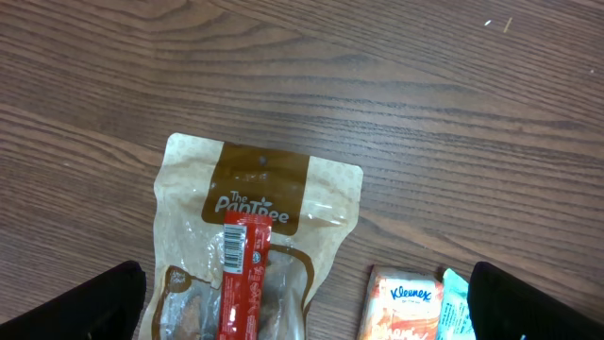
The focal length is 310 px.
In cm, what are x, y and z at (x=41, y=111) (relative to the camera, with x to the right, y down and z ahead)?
(-20.6, -4.7, 23.9)

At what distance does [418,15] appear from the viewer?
24.6 centimetres

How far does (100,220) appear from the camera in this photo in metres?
0.24

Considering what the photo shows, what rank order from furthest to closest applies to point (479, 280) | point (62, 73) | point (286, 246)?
point (62, 73) → point (286, 246) → point (479, 280)

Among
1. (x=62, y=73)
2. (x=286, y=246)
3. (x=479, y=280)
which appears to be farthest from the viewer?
(x=62, y=73)

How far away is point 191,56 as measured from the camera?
0.24 metres

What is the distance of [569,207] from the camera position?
25.2 centimetres

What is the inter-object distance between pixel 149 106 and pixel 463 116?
25.3 centimetres

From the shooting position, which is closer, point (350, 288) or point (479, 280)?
point (479, 280)

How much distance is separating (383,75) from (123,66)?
207 mm

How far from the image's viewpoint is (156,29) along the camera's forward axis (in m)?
0.24

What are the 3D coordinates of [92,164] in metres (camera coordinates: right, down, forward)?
(-0.168, -0.005, 0.241)

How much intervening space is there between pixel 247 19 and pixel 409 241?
0.723 feet

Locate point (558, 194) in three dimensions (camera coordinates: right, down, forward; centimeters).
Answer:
(21.1, 1.9, 25.1)

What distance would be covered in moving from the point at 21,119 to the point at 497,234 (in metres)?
0.39

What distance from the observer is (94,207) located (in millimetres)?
242

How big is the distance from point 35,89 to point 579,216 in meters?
0.45

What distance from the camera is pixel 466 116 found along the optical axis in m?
0.25

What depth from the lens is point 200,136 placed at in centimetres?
24.3

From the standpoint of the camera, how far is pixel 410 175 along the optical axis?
24.8 cm

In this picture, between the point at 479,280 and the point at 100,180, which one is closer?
the point at 479,280

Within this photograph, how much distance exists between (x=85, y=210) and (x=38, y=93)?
0.323ft

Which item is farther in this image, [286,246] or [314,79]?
[314,79]
